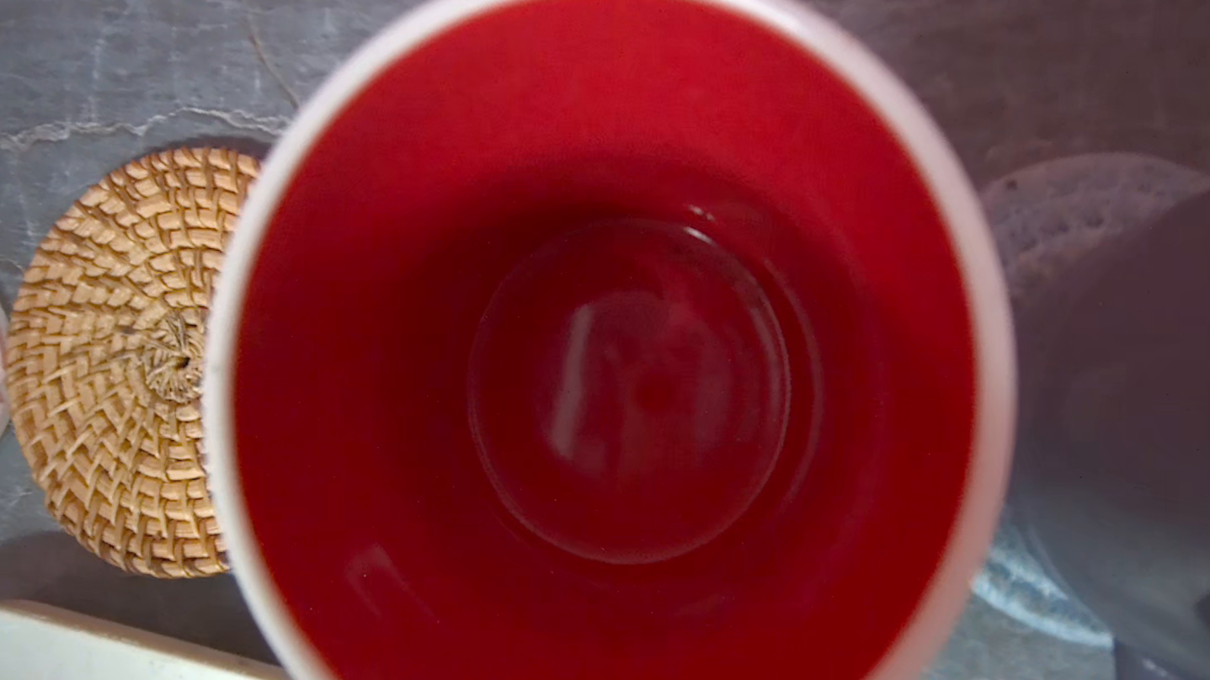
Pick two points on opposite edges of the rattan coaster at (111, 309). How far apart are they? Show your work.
True size: about 10.2 cm
Edge pixels: (109, 561), (140, 159)
Size in pixels = sqrt((140 - 109)^2 + (561 - 159)^2) = 403 px
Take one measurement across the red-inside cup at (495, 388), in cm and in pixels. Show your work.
True size: about 8.2 cm
Edge pixels: (206, 375), (1011, 412)
Size in pixels = sqrt((1011 - 206)^2 + (412 - 375)^2) = 806 px
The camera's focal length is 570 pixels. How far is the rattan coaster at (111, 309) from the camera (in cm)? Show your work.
Distance from the camera = focal length * true size / size in pixels = 570 * 10.2 / 403 = 14.4 cm
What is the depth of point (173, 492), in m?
0.15
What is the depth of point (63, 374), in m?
0.15
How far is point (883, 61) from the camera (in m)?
0.14
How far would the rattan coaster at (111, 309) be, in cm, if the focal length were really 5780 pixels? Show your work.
Distance from the camera = focal length * true size / size in pixels = 5780 * 10.2 / 403 = 146.3 cm
